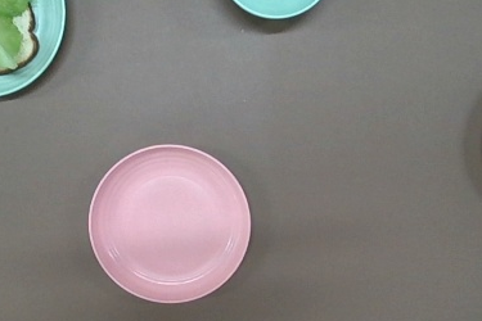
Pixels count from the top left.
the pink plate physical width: 198mm
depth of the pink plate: 633mm
